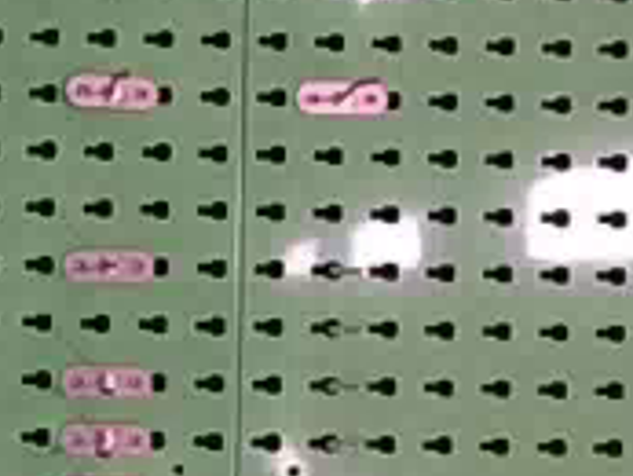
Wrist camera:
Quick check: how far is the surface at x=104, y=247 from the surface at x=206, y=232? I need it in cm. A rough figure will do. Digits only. 9
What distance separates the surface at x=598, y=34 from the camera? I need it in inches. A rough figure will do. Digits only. 30
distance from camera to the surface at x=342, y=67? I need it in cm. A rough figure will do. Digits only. 72
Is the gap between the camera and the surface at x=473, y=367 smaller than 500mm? No.
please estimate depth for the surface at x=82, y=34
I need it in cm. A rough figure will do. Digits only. 67
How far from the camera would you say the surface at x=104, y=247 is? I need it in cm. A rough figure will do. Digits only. 67
